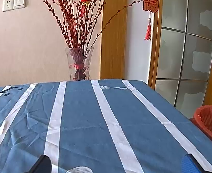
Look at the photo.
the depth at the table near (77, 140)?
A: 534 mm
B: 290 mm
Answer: B: 290 mm
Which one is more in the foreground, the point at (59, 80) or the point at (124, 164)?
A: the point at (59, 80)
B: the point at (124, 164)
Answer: B: the point at (124, 164)
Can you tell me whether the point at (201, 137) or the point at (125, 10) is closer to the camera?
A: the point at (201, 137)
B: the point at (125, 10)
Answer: A: the point at (201, 137)
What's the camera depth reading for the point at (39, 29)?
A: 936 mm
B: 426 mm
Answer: A: 936 mm
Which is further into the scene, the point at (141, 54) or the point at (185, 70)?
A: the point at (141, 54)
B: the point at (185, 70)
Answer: B: the point at (185, 70)
